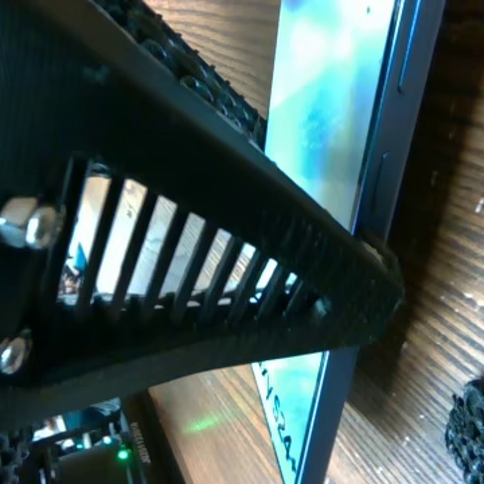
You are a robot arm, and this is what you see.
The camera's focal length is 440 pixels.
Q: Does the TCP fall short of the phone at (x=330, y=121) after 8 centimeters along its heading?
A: No.
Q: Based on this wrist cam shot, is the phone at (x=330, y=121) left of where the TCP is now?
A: No.
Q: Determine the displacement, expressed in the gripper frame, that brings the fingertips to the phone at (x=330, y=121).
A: 1.8 centimeters right, then 5.4 centimeters up, then 3.3 centimeters forward.
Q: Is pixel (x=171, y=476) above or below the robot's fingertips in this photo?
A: Below.
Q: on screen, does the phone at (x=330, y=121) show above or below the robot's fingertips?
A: Above.
